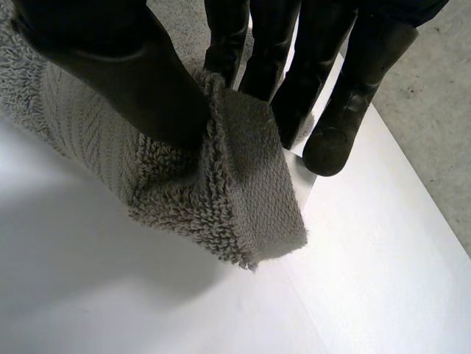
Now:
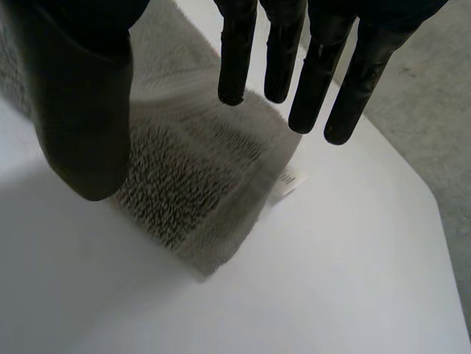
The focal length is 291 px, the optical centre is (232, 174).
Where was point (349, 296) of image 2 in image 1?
out of view
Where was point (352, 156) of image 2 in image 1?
[414, 244]
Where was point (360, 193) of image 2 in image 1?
[416, 283]
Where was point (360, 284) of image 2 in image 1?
out of view
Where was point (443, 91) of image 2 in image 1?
out of view
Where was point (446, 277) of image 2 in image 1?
out of view
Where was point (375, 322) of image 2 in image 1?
out of view
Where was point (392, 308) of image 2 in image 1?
out of view
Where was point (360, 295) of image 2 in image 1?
out of view
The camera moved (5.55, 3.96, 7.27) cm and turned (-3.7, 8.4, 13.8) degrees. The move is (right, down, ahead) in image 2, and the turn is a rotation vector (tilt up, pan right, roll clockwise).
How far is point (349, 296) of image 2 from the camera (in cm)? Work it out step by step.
Same point in image 1: out of view, so can't triangulate
Estimated depth ≈ 21.5 cm
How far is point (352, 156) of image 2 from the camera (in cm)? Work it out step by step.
Same point in image 1: (414, 244)
Lens distortion: small
Corrected for the turn = (414, 244) rotated by (3.7, -8.4, -13.8) degrees = (366, 183)
Shift in y = 183 − 156 = 27 px
Pixels from centre = 183 − 174 = 9 px
Depth = (focal length × move down − pixels from centre × move ahead) ÷ shift = (291 × 3.96 − 9 × 7.27) ÷ 27 = (1152.36 − 65.43) ÷ 27 = 1086.93 ÷ 27 = 40.3 cm
